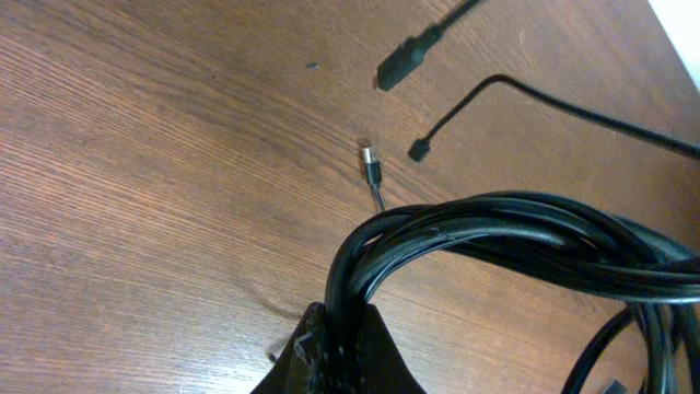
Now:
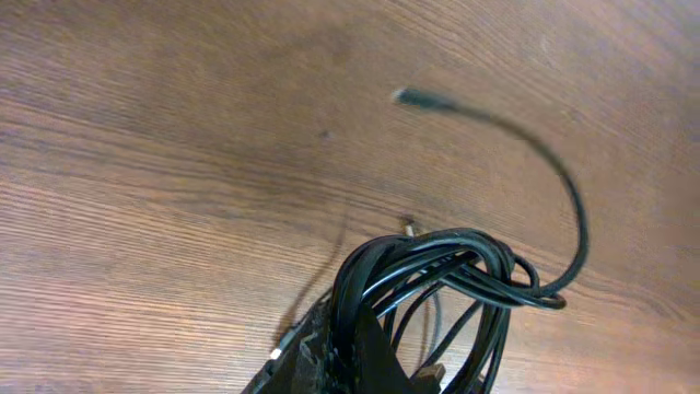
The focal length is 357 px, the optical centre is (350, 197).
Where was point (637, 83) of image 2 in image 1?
[594, 94]
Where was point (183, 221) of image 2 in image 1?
[165, 114]
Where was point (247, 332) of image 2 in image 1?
[210, 234]
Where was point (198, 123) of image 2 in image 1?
[195, 24]
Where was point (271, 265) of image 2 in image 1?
[243, 176]
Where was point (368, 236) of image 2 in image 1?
[335, 171]
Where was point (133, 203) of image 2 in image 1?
[120, 84]
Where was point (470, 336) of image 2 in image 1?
[413, 285]
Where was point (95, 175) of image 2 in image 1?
[85, 48]
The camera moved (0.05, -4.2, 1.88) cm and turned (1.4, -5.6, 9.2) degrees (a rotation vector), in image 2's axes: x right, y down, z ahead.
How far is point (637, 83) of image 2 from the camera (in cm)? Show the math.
In image 1: (594, 94)
Lens distortion: small
Without the rotation = (594, 94) rotated by (-1.4, 5.6, -9.2) degrees = (626, 53)
Disparity in y = 53 - 83 = -30 px
Pixels from centre = 53 - 197 = -144 px
Depth = (focal length * move down - pixels from centre * move ahead) / disparity = (357 * (-4.2) - (-144) * 1.88) / (-30) = (-1499.4 - (-270.72)) / (-30) = -1228.68 / (-30) = 41.0 cm
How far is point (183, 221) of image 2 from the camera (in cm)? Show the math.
In image 1: (165, 114)
Lens distortion: small
Without the rotation = (165, 114) rotated by (-1.4, 5.6, -9.2) degrees = (198, 153)
Disparity in y = 153 - 221 = -68 px
Pixels from centre = 153 - 197 = -44 px
Depth = (focal length * move down - pixels from centre * move ahead) / disparity = (357 * (-4.2) - (-44) * 1.88) / (-68) = (-1499.4 - (-82.72)) / (-68) = -1416.68 / (-68) = 20.8 cm
